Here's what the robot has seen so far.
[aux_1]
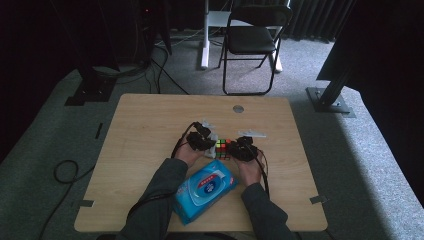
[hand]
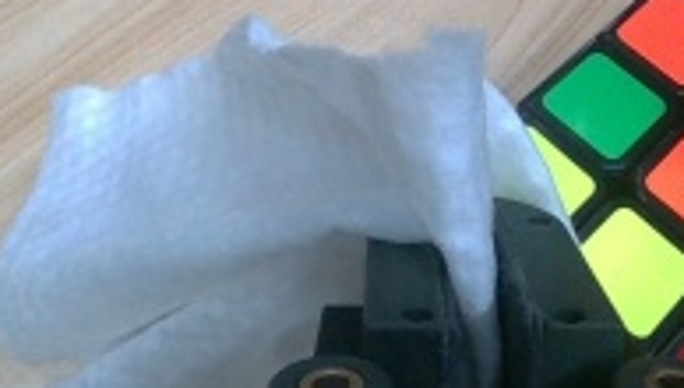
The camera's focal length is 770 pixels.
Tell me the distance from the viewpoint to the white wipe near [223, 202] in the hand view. about 3.8 in
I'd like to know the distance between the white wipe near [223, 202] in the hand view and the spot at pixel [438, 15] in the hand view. about 4.3 in
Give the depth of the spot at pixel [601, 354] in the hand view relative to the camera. about 2.3 in
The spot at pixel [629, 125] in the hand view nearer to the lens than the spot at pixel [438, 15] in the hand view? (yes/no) yes
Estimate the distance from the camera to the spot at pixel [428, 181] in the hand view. about 2.8 in
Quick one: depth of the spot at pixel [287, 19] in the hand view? about 7.4 in
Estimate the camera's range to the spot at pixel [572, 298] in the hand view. about 2.5 in
